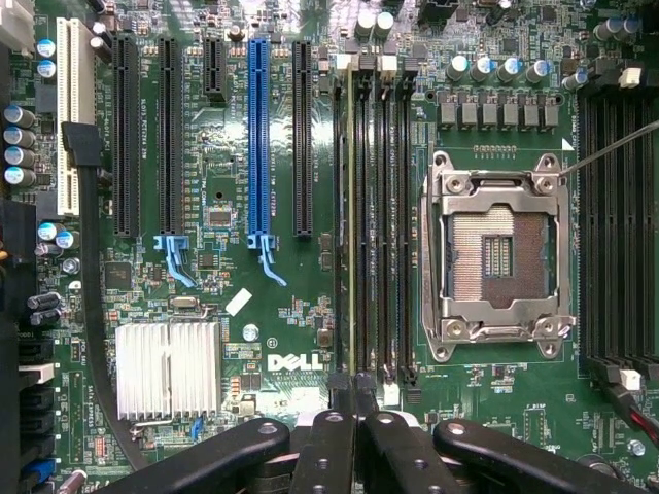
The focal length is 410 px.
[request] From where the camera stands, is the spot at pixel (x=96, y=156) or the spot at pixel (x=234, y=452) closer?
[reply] the spot at pixel (x=234, y=452)
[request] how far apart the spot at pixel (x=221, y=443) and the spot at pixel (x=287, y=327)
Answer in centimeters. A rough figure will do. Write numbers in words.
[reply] ten centimetres
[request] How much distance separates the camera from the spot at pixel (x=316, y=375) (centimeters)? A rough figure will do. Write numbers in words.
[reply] nineteen centimetres
